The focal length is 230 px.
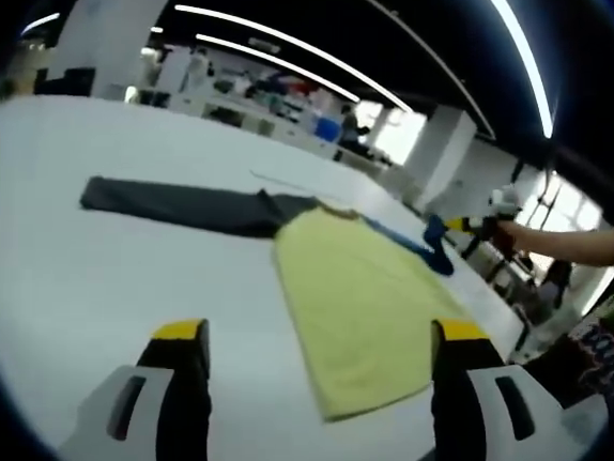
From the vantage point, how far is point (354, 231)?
458 millimetres

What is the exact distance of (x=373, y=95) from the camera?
5.259 metres

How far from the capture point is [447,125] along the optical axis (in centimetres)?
342.8

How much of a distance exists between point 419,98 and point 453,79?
1.871m

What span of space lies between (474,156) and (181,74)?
540.0cm

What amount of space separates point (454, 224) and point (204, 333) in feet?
1.699

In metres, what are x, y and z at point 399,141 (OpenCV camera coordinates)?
(2.190, -2.119, 4.812)

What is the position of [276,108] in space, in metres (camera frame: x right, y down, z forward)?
(-0.791, -3.028, 5.061)

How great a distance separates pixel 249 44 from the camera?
4.267m

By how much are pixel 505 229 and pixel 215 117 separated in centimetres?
495.3

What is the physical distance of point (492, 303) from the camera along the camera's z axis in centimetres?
46.8

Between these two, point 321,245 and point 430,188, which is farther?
point 430,188

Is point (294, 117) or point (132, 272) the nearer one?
point (132, 272)

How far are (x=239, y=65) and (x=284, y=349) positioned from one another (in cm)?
645.4

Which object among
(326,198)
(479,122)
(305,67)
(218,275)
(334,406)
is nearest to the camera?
(334,406)

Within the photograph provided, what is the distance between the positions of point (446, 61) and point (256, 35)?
4.531 meters

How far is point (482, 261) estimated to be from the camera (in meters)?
1.631

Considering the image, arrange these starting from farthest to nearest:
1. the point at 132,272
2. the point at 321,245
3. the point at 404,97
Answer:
the point at 404,97 > the point at 321,245 > the point at 132,272

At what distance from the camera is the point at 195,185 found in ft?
1.151

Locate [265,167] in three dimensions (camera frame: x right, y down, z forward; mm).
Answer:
(-114, -173, 604)

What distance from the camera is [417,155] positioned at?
4005mm

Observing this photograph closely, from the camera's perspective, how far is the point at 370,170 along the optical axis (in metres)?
2.778

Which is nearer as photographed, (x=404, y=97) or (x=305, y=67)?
(x=404, y=97)
